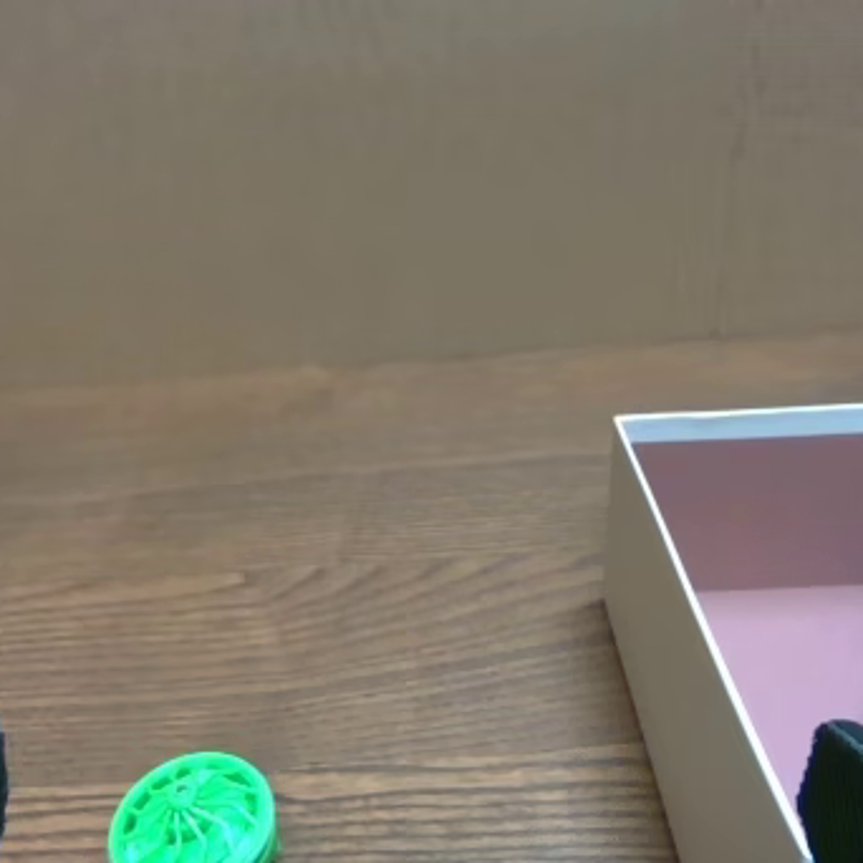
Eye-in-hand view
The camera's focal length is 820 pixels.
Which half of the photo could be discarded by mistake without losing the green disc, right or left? right
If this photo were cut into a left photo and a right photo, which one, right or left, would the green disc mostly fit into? left
